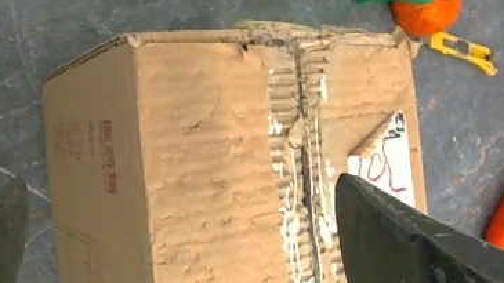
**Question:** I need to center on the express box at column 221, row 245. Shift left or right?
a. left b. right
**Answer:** b

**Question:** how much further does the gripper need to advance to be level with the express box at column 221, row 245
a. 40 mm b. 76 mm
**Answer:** a

